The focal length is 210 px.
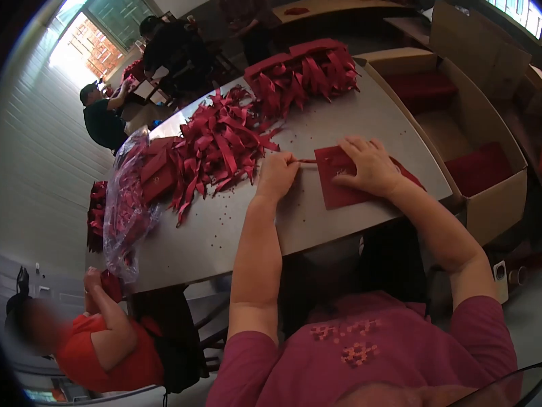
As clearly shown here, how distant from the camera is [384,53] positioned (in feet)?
2.047

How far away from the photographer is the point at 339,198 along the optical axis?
406 millimetres

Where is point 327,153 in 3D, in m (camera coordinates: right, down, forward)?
(0.118, -0.107, 0.427)

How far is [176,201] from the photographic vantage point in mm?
565

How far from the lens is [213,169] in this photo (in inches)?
21.80

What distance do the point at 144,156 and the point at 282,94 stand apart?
541 mm

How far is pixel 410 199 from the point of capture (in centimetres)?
30.2

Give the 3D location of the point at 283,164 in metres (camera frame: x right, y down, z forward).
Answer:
(0.023, -0.076, 0.408)

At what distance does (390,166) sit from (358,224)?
13.8 cm

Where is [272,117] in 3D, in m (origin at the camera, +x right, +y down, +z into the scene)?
(0.001, -0.239, 0.547)

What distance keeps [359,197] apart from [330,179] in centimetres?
7.0

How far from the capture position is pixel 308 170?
47.9 centimetres

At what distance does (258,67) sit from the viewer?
502 millimetres

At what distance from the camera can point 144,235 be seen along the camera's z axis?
0.551 metres

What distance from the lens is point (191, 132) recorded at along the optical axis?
555 mm

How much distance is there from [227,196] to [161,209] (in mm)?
234
